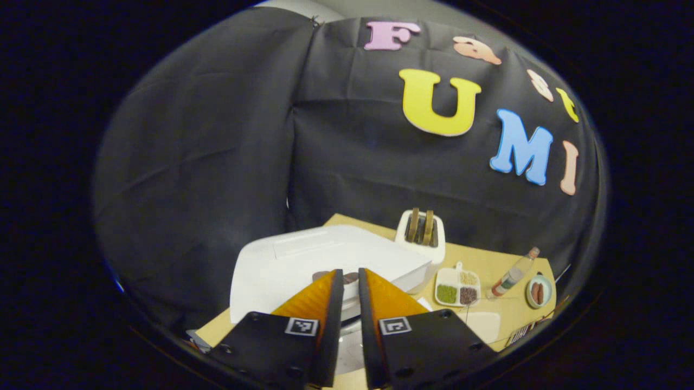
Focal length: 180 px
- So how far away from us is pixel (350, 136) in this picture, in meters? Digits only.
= 0.705
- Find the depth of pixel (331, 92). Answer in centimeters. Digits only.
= 64.4
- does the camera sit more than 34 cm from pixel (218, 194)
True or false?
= true
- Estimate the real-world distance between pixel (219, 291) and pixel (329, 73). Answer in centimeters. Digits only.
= 141.7
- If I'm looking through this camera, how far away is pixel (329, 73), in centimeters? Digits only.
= 60.4
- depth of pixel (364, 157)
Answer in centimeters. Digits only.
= 72.5
